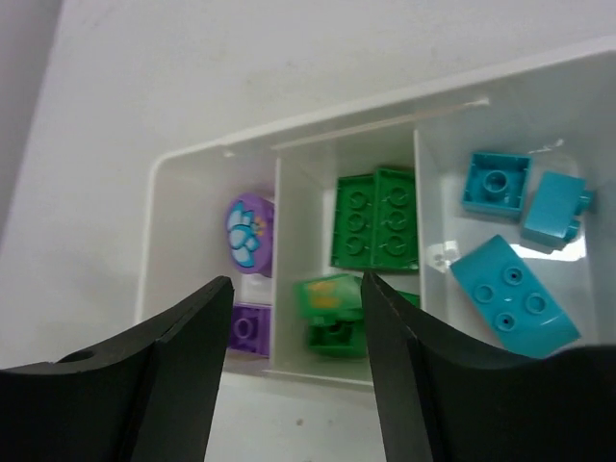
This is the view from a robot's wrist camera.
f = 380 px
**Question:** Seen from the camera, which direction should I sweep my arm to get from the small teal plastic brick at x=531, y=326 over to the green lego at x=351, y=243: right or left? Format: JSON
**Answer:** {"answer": "left"}

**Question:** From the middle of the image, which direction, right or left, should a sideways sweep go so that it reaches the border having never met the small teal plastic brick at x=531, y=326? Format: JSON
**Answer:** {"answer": "left"}

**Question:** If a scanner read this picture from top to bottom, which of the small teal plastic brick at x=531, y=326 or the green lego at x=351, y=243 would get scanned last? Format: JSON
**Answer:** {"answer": "the small teal plastic brick"}

